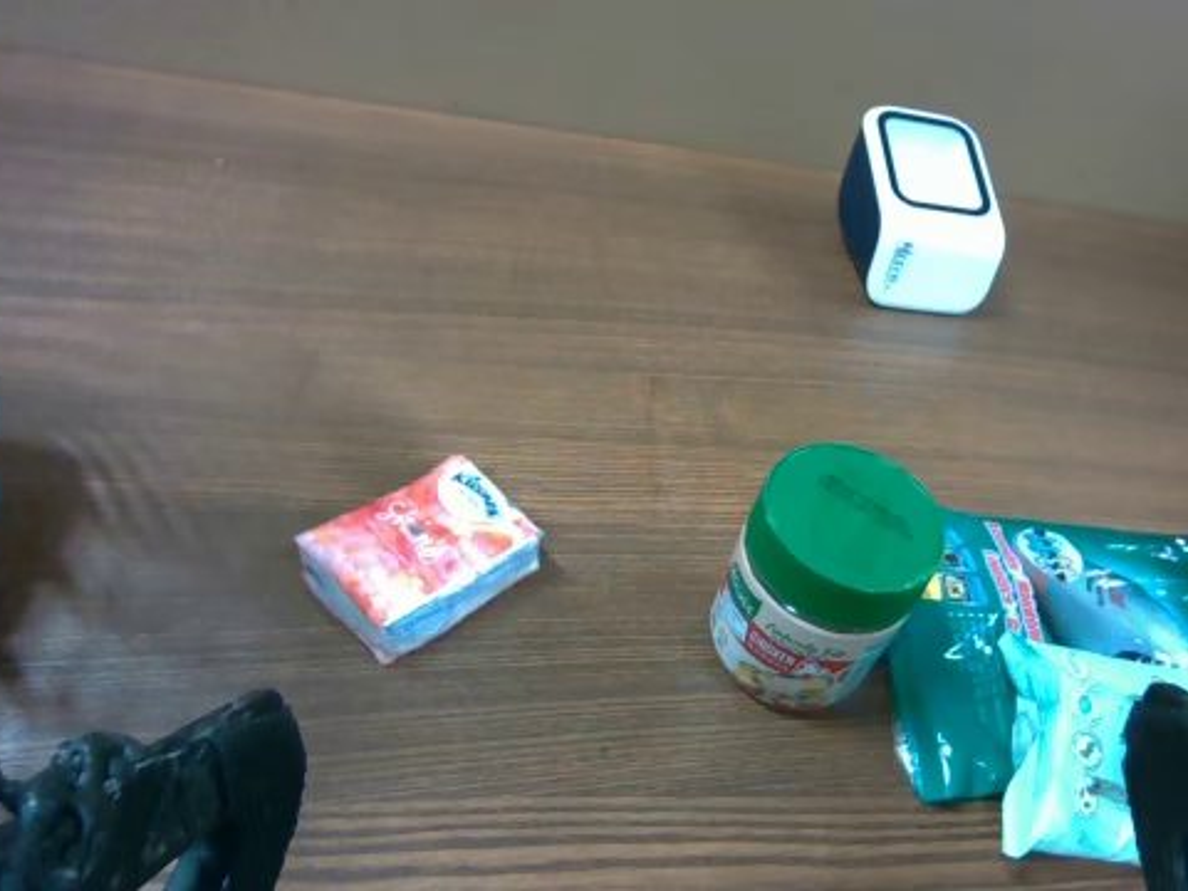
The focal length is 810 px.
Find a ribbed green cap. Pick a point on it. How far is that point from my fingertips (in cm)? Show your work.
Where the fingertips would meet: pixel (708, 731), depth: about 9.5 cm
Ribbed green cap: pixel (845, 535), depth: about 26.7 cm
Forward = object depth - fingertip depth = 26.7 - 9.5 = 17.2 cm
Right of the fingertips: about 4.3 cm
Down from the fingertips: about -0.4 cm
Distance = sqrt(forward^2 + right^2 + down^2) = sqrt(17.2^2 + 4.3^2 + (-0.4)^2) = 17.7 cm
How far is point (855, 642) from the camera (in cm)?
27.2
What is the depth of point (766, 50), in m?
0.583
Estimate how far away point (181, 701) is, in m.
0.263
